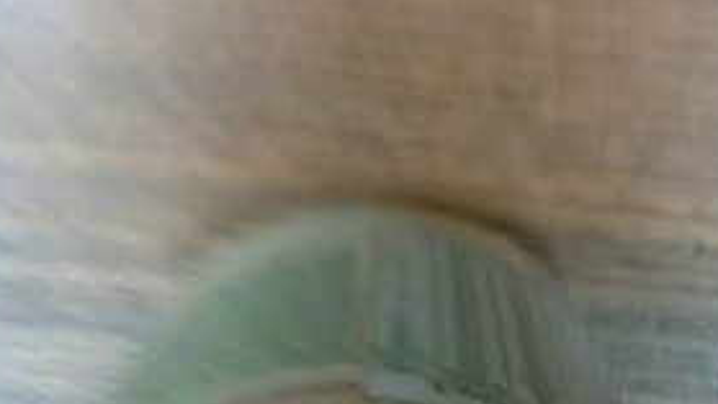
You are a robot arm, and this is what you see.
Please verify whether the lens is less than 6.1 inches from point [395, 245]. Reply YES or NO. YES
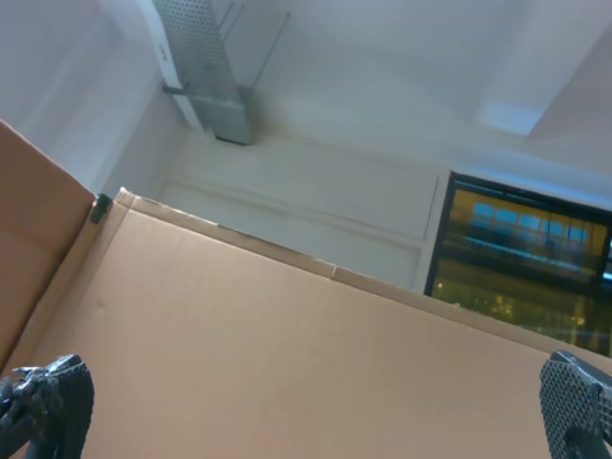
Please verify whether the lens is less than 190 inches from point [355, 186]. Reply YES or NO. YES
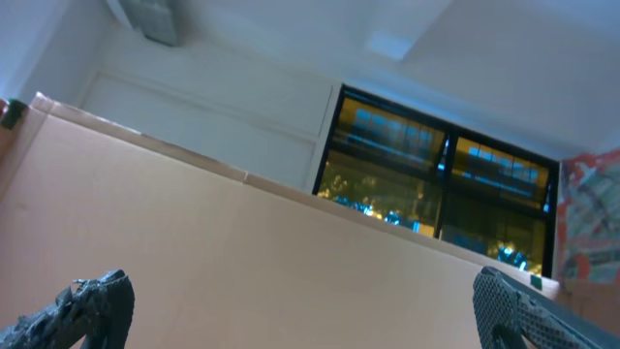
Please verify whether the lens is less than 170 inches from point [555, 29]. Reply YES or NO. YES
